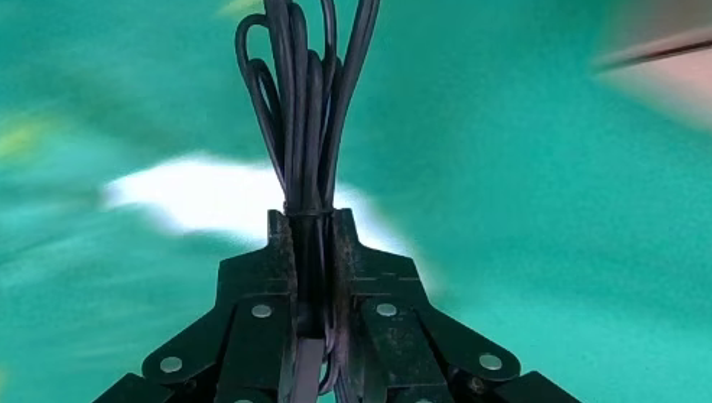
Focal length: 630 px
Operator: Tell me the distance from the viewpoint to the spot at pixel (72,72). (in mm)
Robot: The spot at pixel (72,72) sits about 161 mm away.
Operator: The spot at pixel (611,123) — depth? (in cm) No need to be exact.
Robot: That's 23 cm.
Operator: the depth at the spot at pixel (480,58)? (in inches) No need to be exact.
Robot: Close to 8 in.
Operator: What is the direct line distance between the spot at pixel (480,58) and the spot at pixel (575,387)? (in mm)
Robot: Best guess: 117 mm.
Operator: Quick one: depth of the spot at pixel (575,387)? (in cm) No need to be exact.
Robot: 23 cm, roughly.
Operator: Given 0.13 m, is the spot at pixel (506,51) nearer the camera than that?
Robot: Nope.
